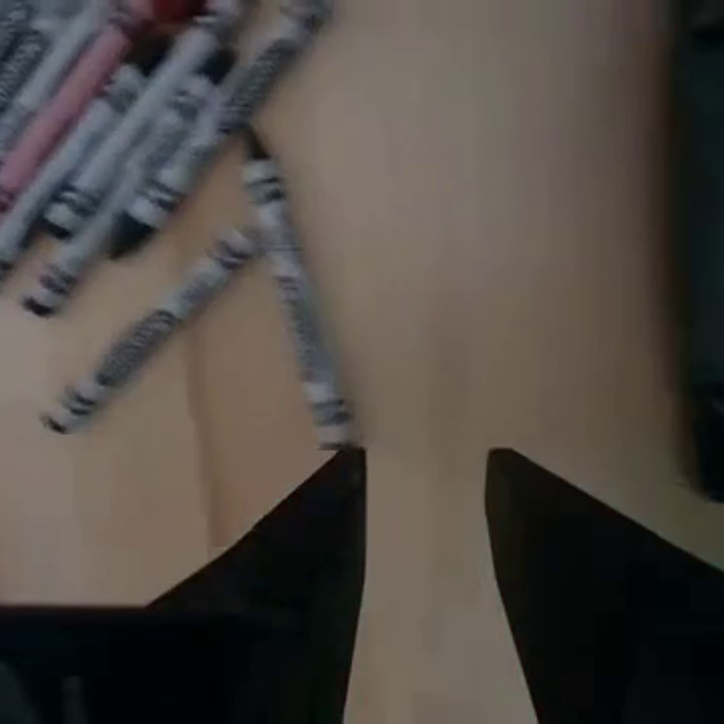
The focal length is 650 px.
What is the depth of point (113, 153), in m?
0.175
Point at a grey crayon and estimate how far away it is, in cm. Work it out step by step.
Location: (214, 270)
Opposite edges: (54, 429), (249, 234)
Size in pixels = √((249 − 54)² + (429 − 234)²) = 276 px
Real size ≈ 8.0 cm
Distance from the camera = focal length × real size / size in pixels = 650 × 8.0 / 276 = 18.8 cm
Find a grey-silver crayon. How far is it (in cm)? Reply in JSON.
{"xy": [250, 83], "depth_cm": 17.1}
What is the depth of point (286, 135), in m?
0.174
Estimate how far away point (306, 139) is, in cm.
17.3
